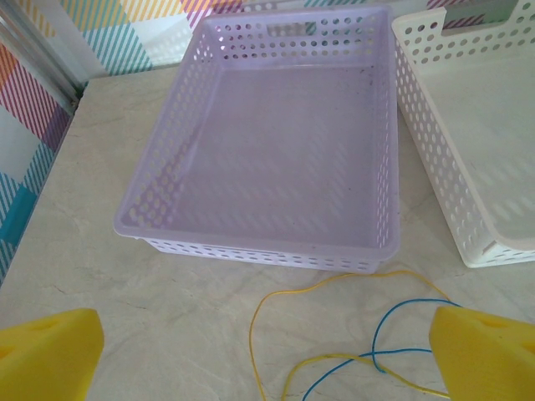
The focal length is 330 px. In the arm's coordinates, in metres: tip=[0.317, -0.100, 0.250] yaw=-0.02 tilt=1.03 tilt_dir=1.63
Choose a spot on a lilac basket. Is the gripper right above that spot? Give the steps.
Lilac basket: pixel (268, 164)
Spot straight below the gripper: (302, 383)
Gap right in the image ≈ -0.023 m
Gap up in the image ≈ 0.240 m
Image right, in the arm's axes = (cos(yaw), sin(yaw)) = (cos(-0.02), sin(-0.02)) = (1.000, -0.020)
Image up, in the arm's axes = (-sin(yaw), cos(yaw)) = (0.020, 1.000)
Move = gap right * image right + gap up * image up = -0.023 * (1.000, -0.020) + 0.240 * (0.020, 1.000) = (-0.018, 0.240) m
Target = tip + move = (0.317, -0.100) + (-0.018, 0.240) = (0.299, 0.140) m
Distance to move = sqrt((-0.018)^2 + 0.240^2) = 0.241 m
Lined up (within 0.02 m)? 0.241 >= 0.02, so no
